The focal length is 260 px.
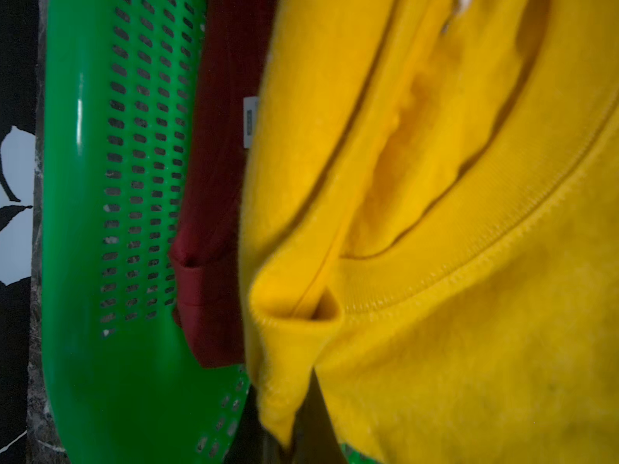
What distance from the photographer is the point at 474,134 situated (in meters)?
0.08

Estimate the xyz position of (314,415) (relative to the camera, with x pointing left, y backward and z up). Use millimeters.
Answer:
(-1, -67, -44)

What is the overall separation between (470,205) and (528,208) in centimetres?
1.6

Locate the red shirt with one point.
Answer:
(213,200)

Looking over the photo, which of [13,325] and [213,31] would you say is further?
[13,325]

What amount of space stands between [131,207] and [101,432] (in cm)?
10.0

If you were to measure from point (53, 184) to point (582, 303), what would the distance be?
0.19m

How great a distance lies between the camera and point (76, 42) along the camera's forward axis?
0.10 m

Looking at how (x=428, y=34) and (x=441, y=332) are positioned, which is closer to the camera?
(x=428, y=34)

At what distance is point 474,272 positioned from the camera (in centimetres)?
8.6

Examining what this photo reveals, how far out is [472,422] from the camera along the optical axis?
9.5cm

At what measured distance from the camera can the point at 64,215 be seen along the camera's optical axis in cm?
10.2

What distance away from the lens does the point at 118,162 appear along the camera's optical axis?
11.9 cm

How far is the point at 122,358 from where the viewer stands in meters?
0.13

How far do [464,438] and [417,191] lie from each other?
0.08 m

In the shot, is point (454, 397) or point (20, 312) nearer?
point (454, 397)

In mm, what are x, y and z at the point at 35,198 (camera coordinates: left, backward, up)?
(269, -231, 31)

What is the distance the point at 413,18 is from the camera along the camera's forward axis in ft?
0.21
